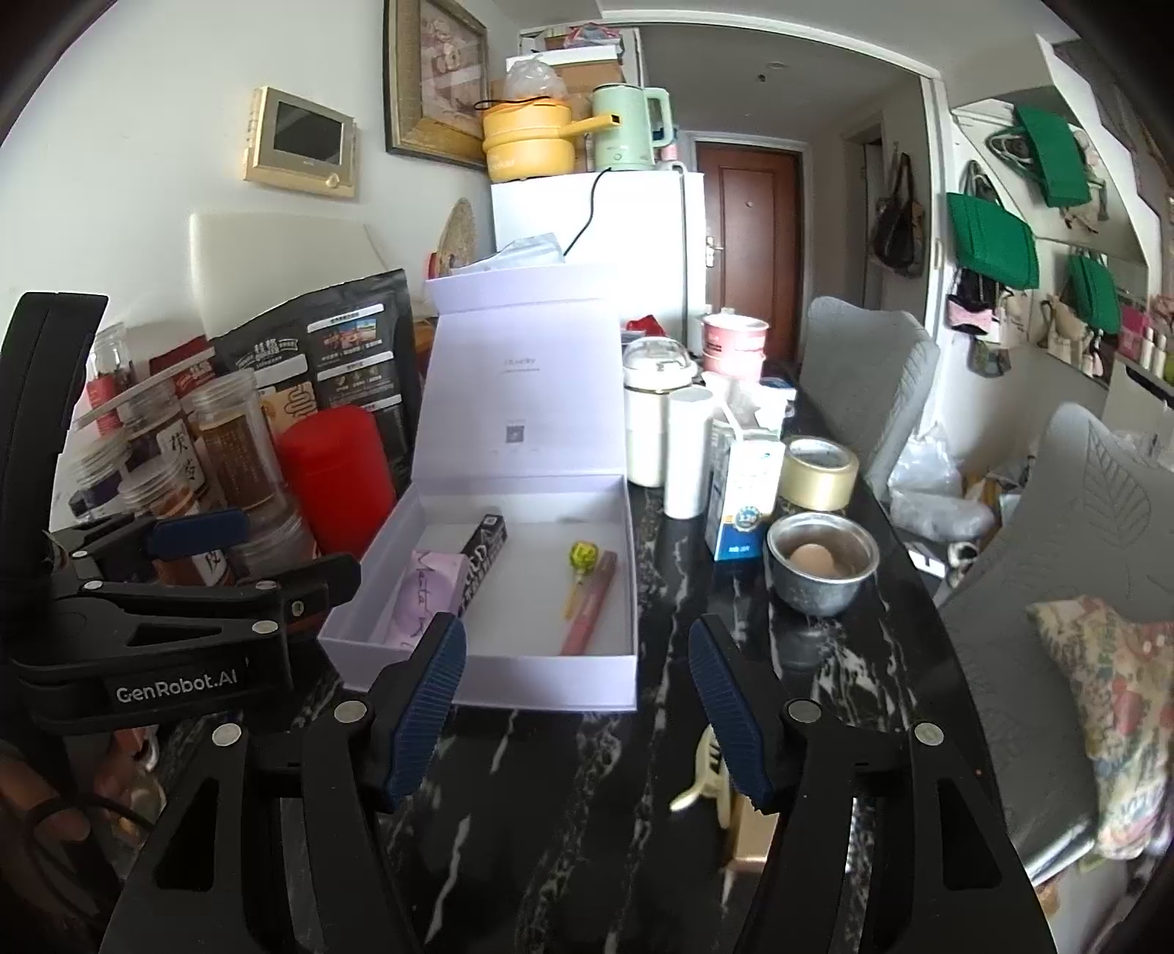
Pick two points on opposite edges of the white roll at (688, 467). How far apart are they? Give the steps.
Actual span ≈ 13.9 cm
Endpoints: (686, 519), (692, 386)
Span in the image = √((692 - 686)² + (519 - 386)²) = 133 px
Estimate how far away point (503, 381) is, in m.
0.477
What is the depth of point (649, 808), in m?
0.221
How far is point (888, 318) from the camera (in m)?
0.611
